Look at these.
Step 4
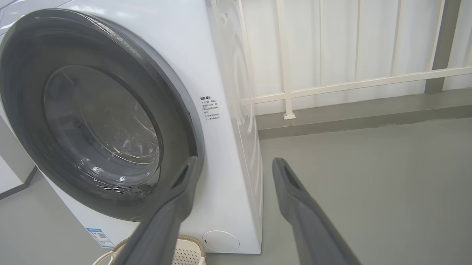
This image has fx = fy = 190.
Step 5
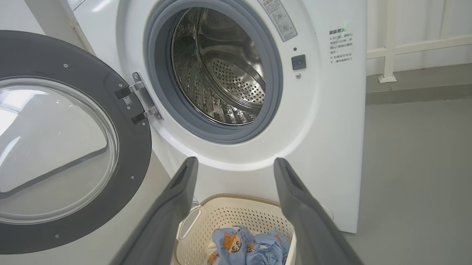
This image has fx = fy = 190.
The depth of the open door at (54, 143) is 400 mm.
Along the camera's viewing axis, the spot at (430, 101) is 922 mm out.
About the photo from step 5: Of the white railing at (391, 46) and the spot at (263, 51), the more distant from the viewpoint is the white railing at (391, 46).
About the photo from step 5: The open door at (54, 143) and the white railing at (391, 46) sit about 1377 mm from each other.
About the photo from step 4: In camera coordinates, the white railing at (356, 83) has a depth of 1179 mm.
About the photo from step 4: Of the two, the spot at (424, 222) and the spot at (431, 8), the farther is the spot at (431, 8).
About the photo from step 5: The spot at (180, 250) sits 469 mm from the camera.
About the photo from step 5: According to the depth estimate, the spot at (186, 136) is 569 mm from the camera.
